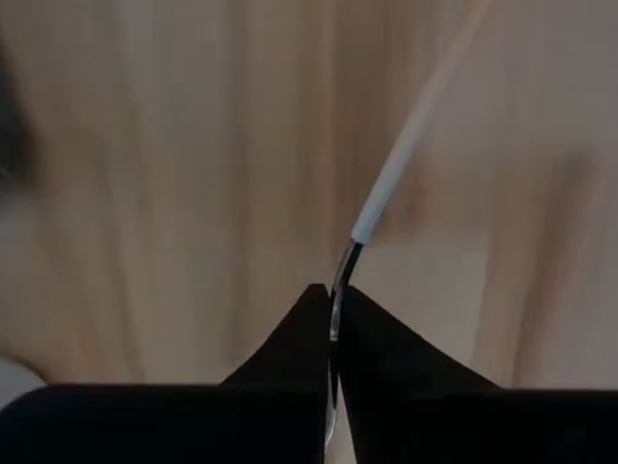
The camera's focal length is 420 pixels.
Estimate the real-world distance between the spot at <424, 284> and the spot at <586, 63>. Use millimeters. 71 millimeters
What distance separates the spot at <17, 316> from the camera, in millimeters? 138 millimeters
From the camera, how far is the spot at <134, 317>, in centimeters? 13.6 centimeters
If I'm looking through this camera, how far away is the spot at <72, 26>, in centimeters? 10.8 centimeters
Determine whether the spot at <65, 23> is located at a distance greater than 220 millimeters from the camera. nope
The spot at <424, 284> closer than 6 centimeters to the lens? nope
